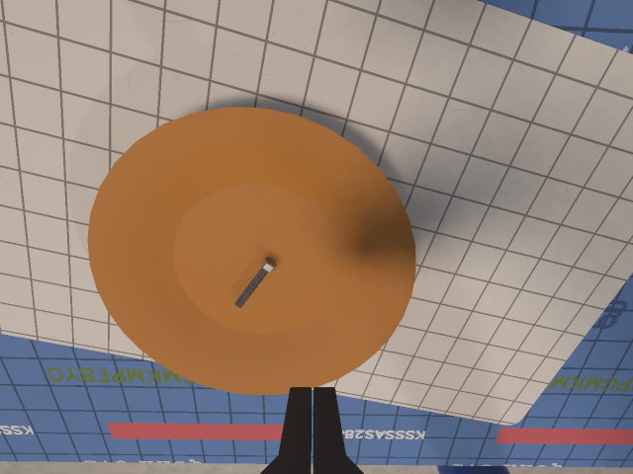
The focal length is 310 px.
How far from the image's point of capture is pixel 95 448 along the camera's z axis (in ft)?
0.982

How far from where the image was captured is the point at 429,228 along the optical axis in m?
0.213

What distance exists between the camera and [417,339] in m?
0.251

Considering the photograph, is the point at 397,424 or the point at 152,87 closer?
the point at 152,87

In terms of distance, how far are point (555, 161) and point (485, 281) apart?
0.092 m

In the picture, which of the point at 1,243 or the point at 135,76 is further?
the point at 1,243

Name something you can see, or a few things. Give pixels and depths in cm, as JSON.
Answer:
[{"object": "bolt", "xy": [256, 280], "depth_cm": 21.5}, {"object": "plate", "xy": [218, 235], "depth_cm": 20.9}]

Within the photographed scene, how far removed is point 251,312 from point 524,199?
20.5 centimetres

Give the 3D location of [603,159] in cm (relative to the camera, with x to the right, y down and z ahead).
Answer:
(18.1, -4.9, 19.6)

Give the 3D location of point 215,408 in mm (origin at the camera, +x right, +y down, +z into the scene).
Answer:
(-91, 154, 280)

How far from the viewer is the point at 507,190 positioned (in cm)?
20.3

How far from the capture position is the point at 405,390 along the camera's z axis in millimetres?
273

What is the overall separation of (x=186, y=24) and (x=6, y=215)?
17.3 centimetres

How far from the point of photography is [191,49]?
17.0cm

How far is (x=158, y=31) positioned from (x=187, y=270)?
0.144 meters

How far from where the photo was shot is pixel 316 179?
189 millimetres

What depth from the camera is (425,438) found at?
0.984 feet

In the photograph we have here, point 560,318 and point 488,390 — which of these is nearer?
point 560,318
